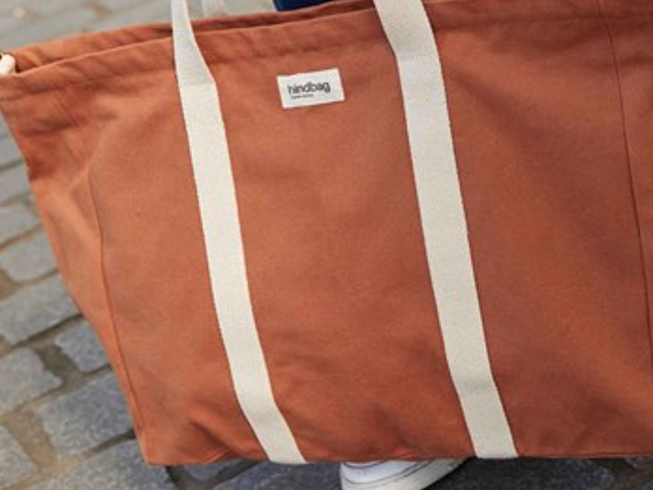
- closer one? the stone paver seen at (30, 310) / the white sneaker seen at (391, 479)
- The white sneaker
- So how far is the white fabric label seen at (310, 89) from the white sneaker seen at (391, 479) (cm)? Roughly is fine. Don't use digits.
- Thirty-six centimetres
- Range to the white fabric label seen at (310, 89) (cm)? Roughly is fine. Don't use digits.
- One hundred seventy-four centimetres
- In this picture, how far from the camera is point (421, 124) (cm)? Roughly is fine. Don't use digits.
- One hundred seventy-one centimetres
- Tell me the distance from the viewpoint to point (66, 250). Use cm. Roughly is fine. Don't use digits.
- One hundred ninety-one centimetres
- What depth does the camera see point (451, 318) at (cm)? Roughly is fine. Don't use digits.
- One hundred seventy-five centimetres
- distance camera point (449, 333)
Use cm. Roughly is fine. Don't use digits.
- One hundred seventy-six centimetres
